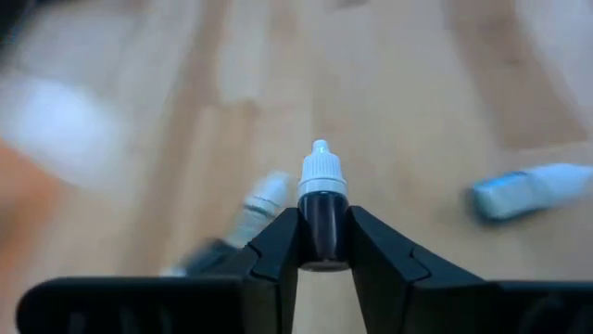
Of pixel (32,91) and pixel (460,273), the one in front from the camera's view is pixel (460,273).
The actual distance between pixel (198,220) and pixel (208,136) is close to 0.064 m.
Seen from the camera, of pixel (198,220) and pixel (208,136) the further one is pixel (208,136).
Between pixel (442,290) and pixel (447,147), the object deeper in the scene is pixel (447,147).
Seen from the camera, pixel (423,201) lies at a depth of 0.147 m.
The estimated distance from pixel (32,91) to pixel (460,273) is 0.439 m.
